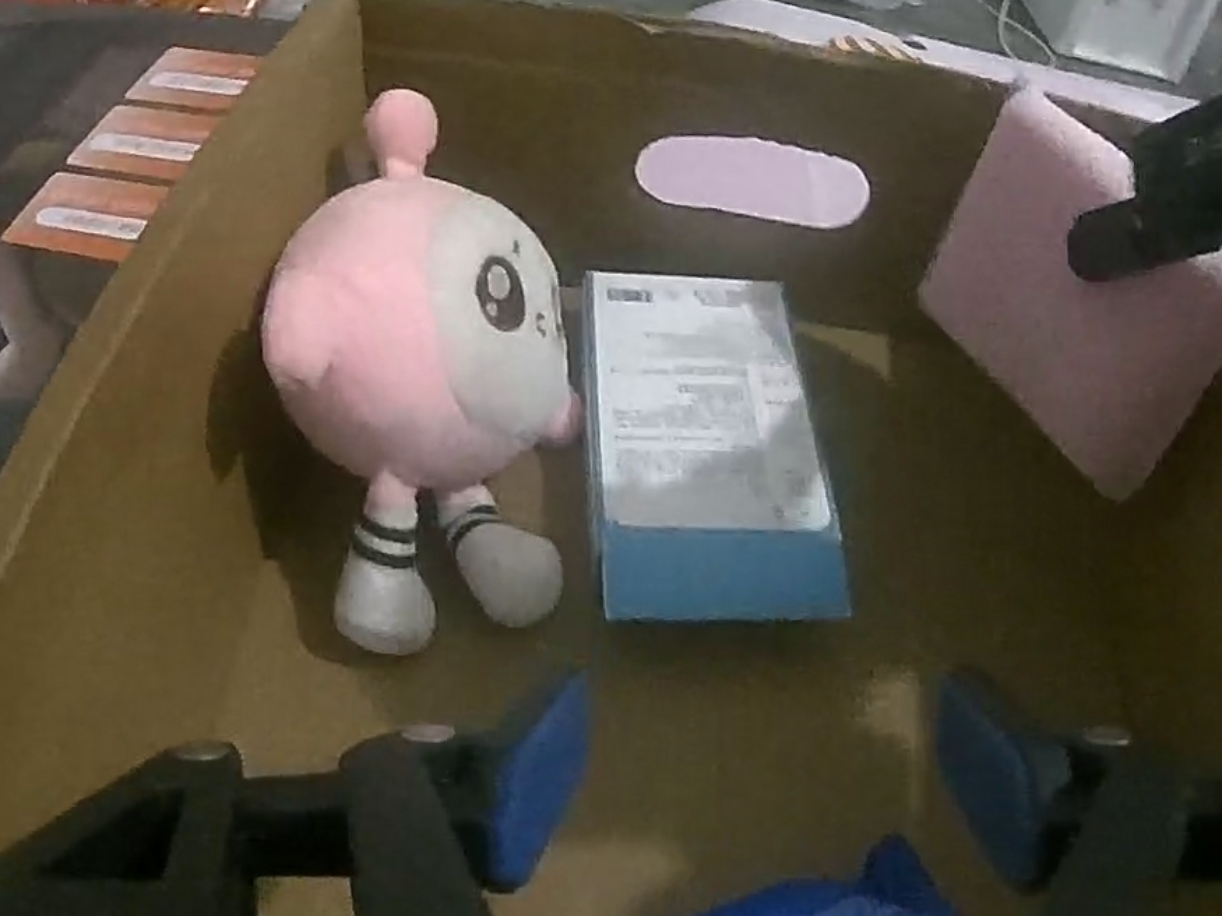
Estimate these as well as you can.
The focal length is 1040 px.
Question: Told to pick the object farther left in the photo, which should the robot choose: the sponge or the blue-and-white packet located at (x=705, y=443)?
Answer: The blue-and-white packet.

Question: If a caption for this image read 'the blue-and-white packet located at (x=705, y=443) is on the right, the pink plush toy is on the left', would the caption contain an error?
Answer: No.

Question: If you packed items into a bag while scanning the picture left to right, would the sponge go in after the pink plush toy?
Answer: Yes.

Question: Assuming grippers parked at each side edge of the image and the closer one picks things up, will the left gripper pick up the brown cardboard box located at (x=252, y=275)?
Answer: Yes.

